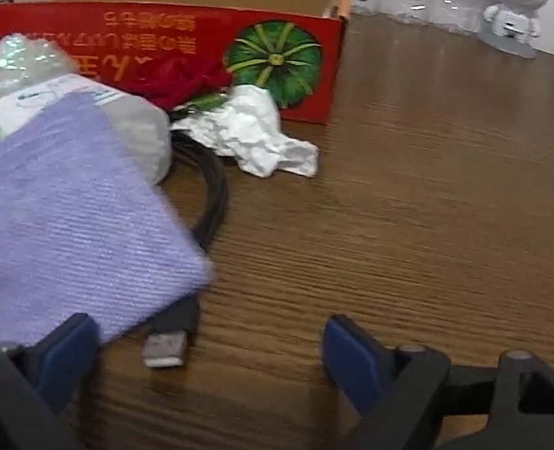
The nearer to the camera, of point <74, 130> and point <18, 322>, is point <18, 322>.
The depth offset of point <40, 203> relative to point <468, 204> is -0.091 meters.
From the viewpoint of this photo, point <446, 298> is 0.194 meters away.
